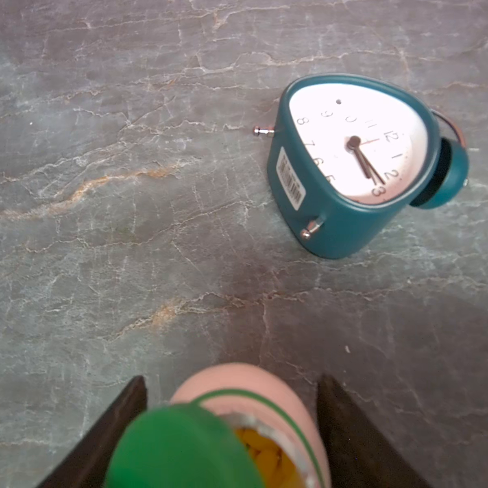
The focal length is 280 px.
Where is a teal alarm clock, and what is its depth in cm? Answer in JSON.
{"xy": [349, 169], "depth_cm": 14.4}
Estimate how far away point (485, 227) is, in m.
0.171
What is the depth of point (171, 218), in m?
0.194
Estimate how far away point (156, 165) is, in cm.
21.2
